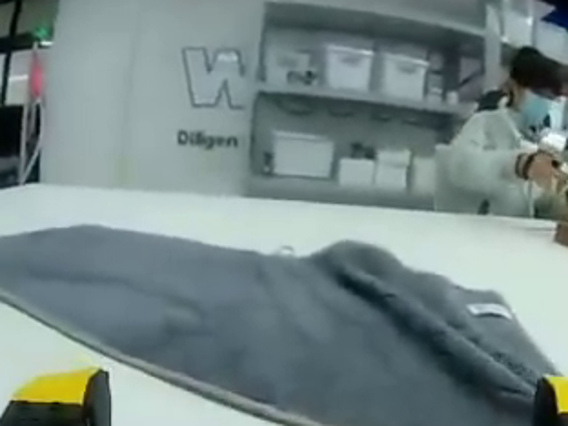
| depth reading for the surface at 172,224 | 0.7 m. |
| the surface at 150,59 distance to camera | 2.6 m. |
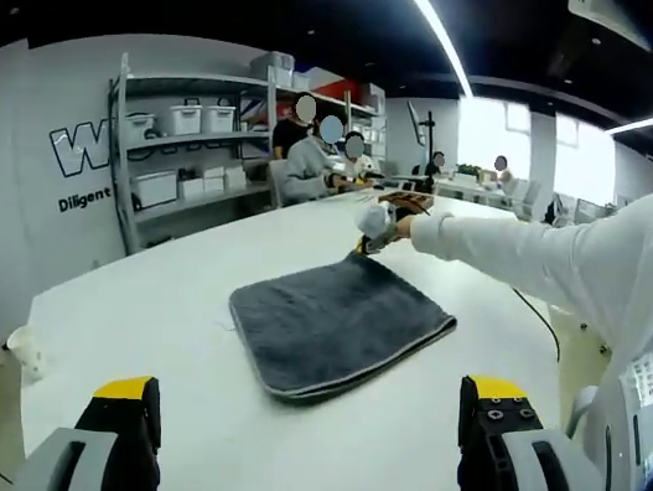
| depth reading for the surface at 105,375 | 0.3 m. |
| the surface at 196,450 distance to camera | 0.2 m. |
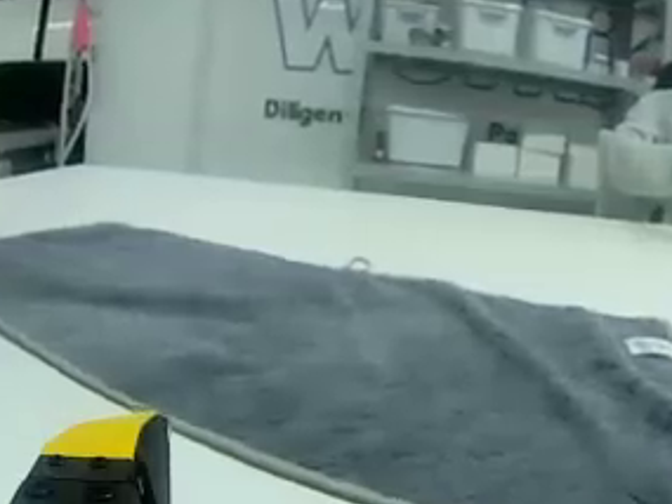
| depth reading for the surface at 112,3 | 2.5 m. |
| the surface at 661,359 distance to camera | 0.4 m. |
